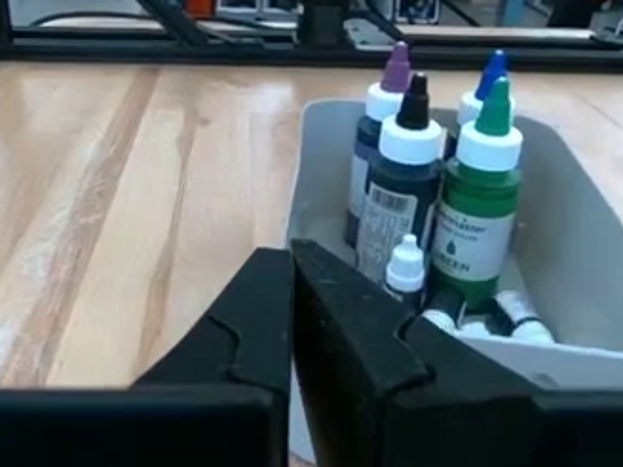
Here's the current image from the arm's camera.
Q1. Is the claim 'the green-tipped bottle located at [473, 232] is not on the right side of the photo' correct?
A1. no

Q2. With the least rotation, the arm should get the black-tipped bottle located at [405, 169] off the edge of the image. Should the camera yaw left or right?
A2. left

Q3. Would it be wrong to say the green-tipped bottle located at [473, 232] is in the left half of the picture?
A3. yes

